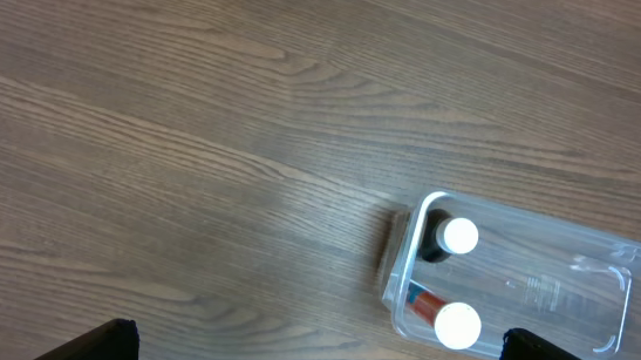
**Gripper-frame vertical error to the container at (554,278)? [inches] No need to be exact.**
8 inches down.

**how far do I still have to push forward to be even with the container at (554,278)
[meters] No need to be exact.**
0.29 meters.

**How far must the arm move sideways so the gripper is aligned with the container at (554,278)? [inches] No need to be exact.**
11 inches to the right.

